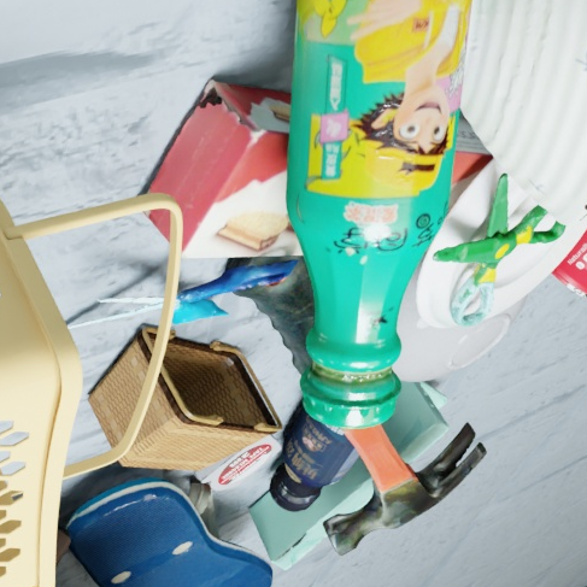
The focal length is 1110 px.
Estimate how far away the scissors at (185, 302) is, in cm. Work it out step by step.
Opposite edges: (68, 327), (294, 269)
Physical size parallel to the image plane ≈ 11.8 cm
Size in the image = √((294 - 68)² + (327 - 269)²) = 233 px
Distance = focal length × physical size / size in the image = 1110 × 11.8 / 233 = 56.2 cm
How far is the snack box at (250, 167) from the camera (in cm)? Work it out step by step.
Opposite edges: (168, 145), (457, 194)
Physical size parallel to the image plane ≈ 15.4 cm
Size in the image = √((457 - 168)² + (194 - 145)²) = 293 px
Distance = focal length × physical size / size in the image = 1110 × 15.4 / 293 = 58.3 cm
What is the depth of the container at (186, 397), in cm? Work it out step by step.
Opposite edges: (103, 431), (246, 358)
Physical size parallel to the image plane ≈ 9.5 cm
Size in the image = √((246 - 103)² + (431 - 358)²) = 161 px
Distance = focal length × physical size / size in the image = 1110 × 9.5 / 161 = 65.5 cm
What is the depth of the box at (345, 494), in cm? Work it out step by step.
Opposite edges: (263, 543), (446, 398)
Physical size parallel to the image plane ≈ 19.9 cm
Size in the image = √((446 - 263)² + (543 - 398)²) = 233 px
Distance = focal length × physical size / size in the image = 1110 × 19.9 / 233 = 94.8 cm
